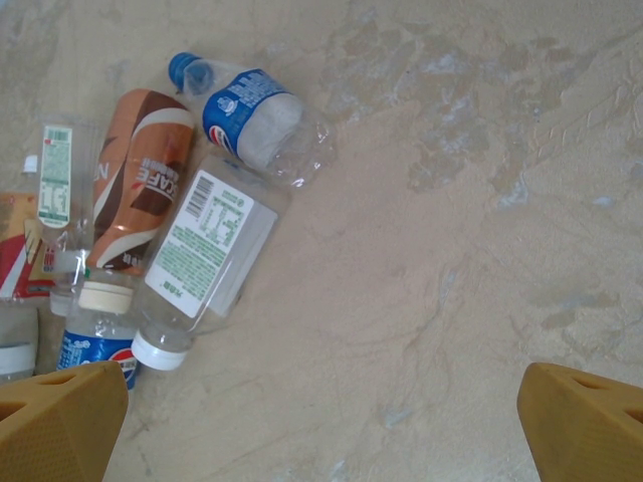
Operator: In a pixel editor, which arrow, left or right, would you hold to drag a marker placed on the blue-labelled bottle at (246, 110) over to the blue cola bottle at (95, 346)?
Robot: left
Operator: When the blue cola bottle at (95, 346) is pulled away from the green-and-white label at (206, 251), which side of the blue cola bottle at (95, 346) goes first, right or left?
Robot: left
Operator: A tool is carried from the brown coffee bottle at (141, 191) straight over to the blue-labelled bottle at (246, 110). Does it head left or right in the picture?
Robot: right
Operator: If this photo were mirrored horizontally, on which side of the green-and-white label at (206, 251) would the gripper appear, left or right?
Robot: left
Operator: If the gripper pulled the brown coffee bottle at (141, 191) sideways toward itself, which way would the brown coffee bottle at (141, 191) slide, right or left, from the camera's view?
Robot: right
